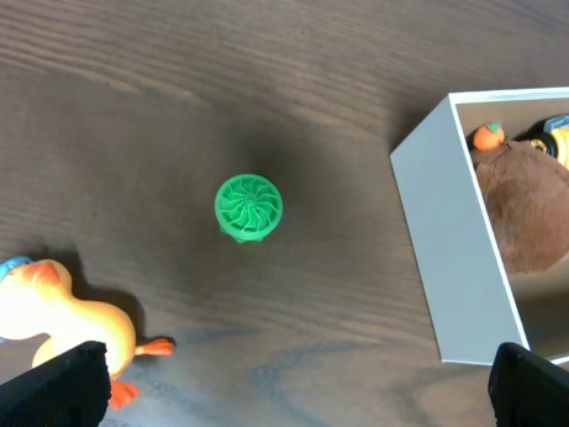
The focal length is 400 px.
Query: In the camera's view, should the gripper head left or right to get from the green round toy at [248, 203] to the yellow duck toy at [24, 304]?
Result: Left
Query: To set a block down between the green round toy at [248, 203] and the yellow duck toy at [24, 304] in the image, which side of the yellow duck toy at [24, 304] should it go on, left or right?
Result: Right
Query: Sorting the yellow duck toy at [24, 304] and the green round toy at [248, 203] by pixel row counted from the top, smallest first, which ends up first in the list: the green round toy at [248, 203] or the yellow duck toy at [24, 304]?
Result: The green round toy
